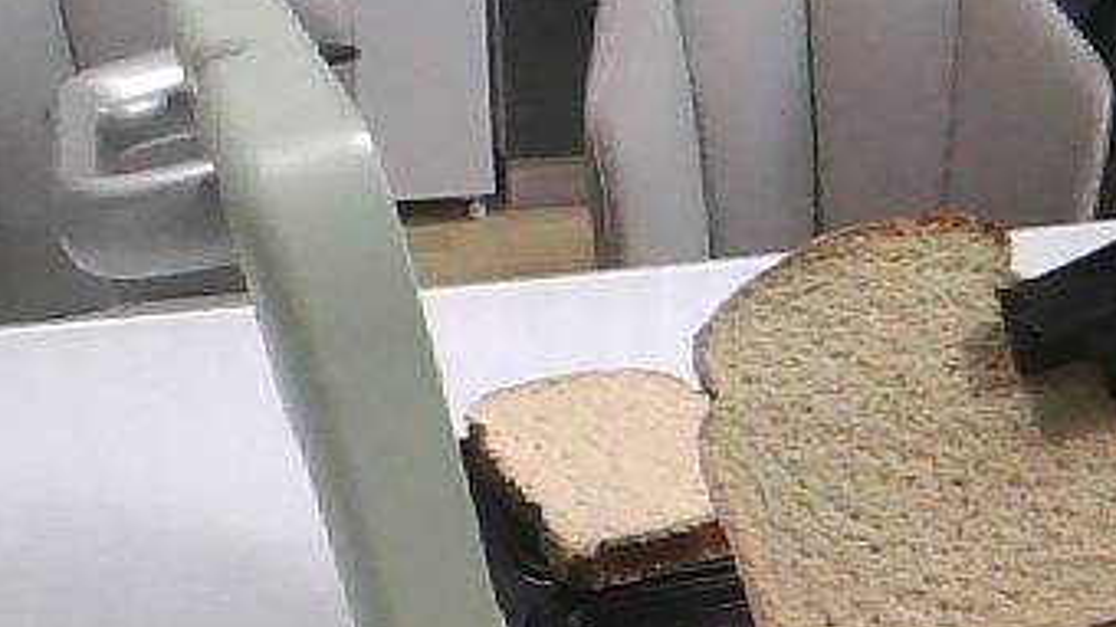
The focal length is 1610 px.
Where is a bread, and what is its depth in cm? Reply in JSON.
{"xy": [950, 523], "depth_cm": 37.4}
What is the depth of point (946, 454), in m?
0.38
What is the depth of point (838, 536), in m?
0.38
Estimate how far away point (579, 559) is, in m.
0.52
